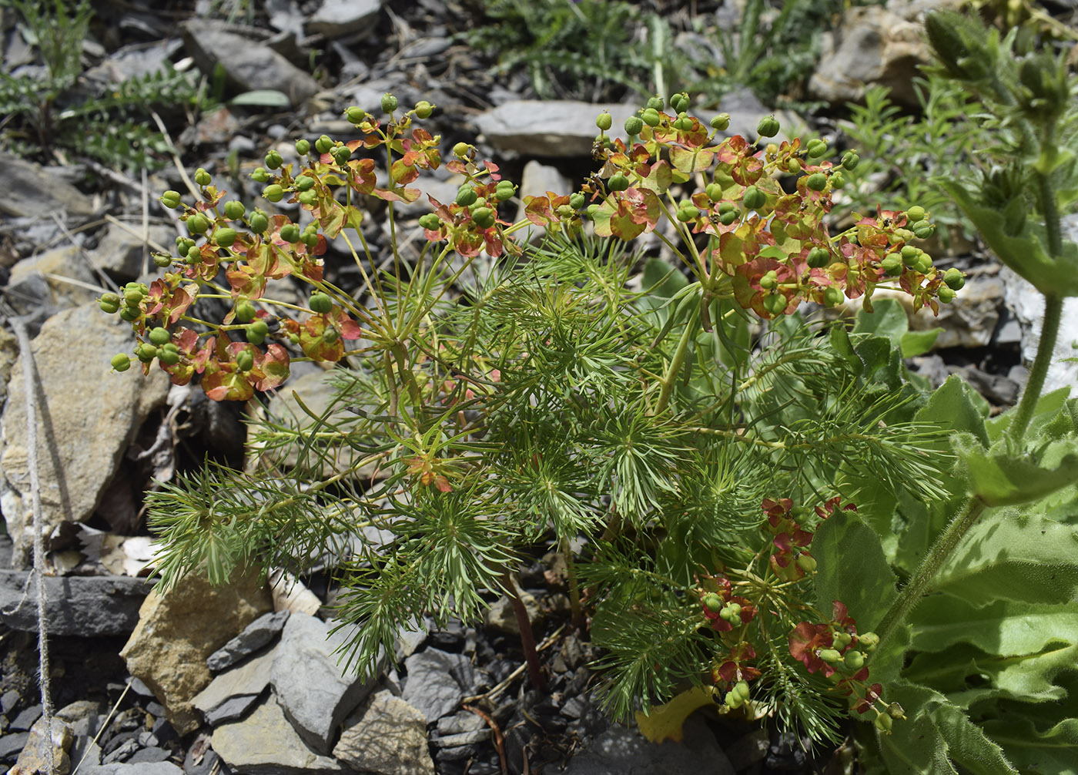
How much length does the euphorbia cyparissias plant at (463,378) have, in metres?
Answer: 0.151
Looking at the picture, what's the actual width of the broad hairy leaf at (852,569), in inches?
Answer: 0.6
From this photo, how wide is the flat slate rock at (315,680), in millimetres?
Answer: 22
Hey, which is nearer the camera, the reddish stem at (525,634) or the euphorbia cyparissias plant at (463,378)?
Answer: euphorbia cyparissias plant
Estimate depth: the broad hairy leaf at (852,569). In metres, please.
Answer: 0.216
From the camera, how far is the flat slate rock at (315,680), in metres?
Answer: 0.243
